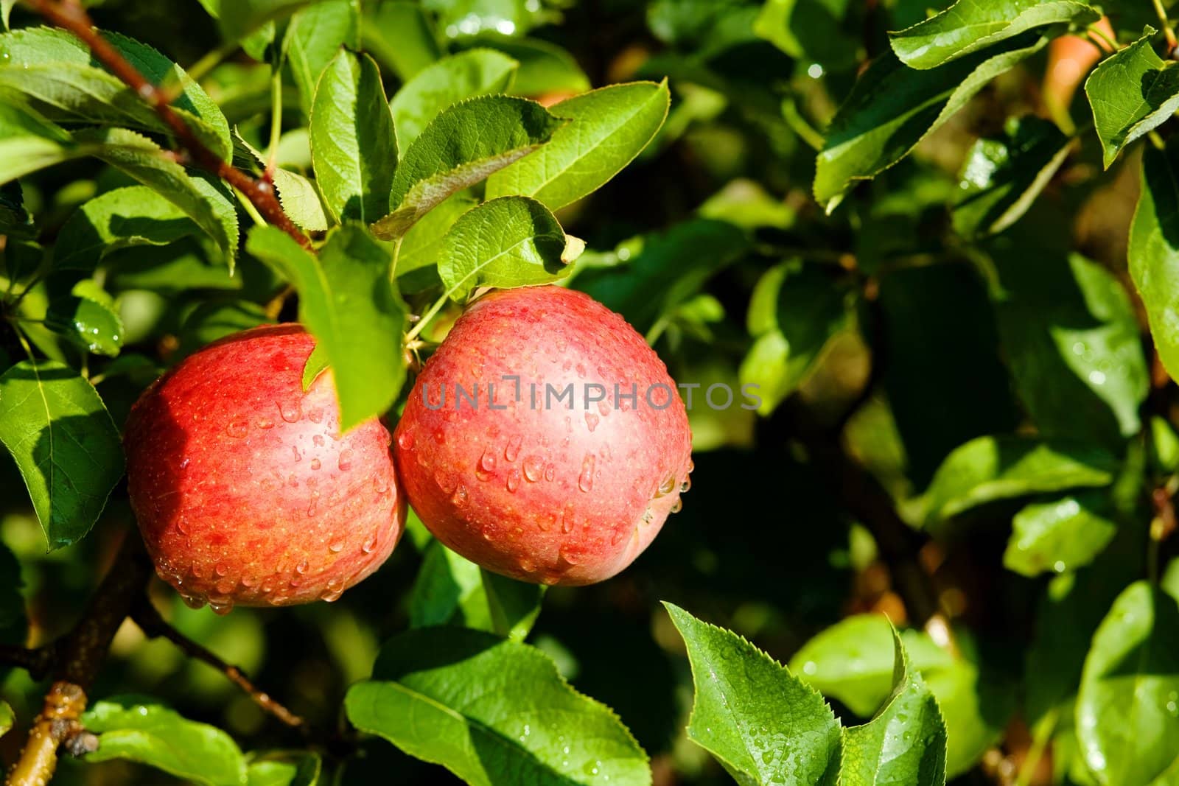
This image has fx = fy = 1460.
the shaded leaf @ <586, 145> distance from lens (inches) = 14.8
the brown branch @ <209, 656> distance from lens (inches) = 16.0
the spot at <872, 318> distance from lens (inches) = 21.3
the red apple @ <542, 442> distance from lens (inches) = 13.4
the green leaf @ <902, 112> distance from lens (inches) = 16.0
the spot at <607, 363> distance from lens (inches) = 13.7
